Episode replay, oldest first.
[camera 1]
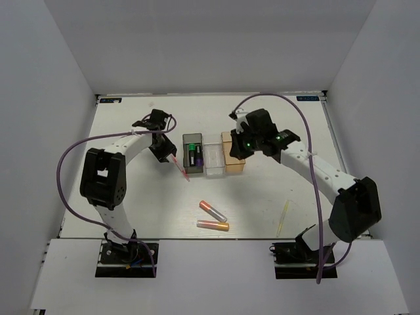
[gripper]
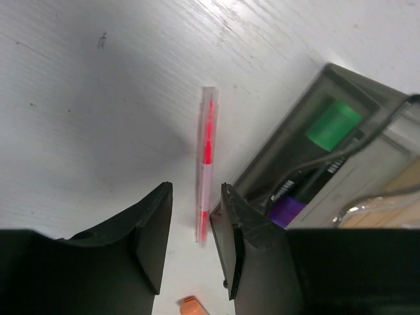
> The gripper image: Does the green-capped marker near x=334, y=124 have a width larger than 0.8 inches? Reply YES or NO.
YES
